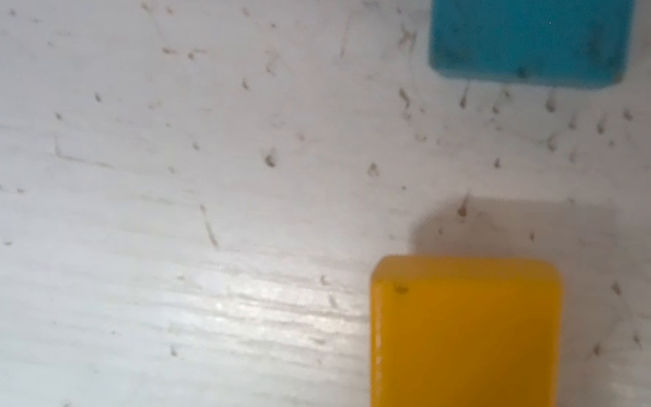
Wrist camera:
1. What is the depth value of pixel (571, 22)? Reply in plain English.
About 0.067 m from the camera.
2. What is the depth value of pixel (445, 116)? Reply in plain English.
About 0.088 m from the camera.
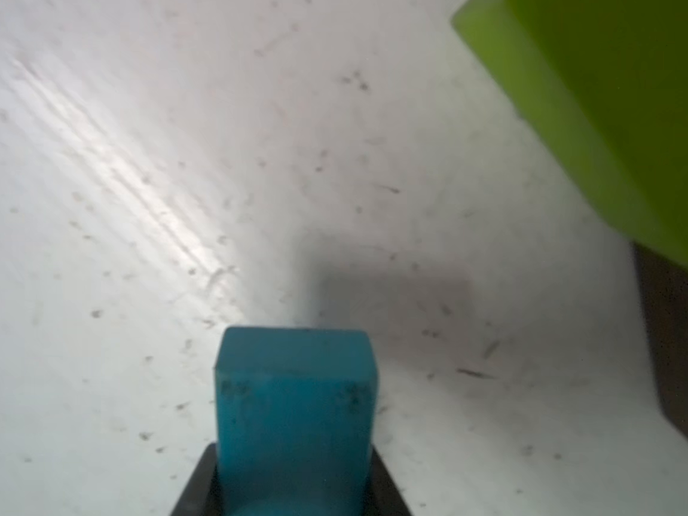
3. What is the depth value of pixel (601, 434)? Reply in plain English.
About 0.134 m from the camera.
4. What is the depth value of pixel (130, 353)? Reply in plain English.
About 0.114 m from the camera.
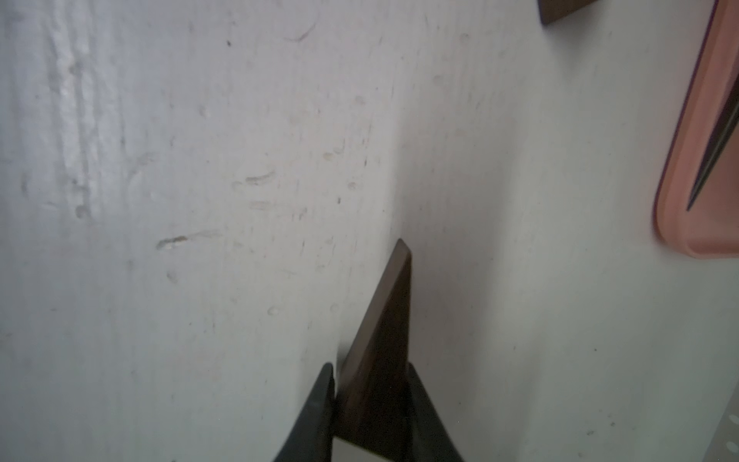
5. What is the depth value of pixel (130, 231)? Reply in plain English.
About 0.076 m from the camera.
6. What is the depth value of pixel (436, 33)? Reply in plain English.
About 0.091 m from the camera.
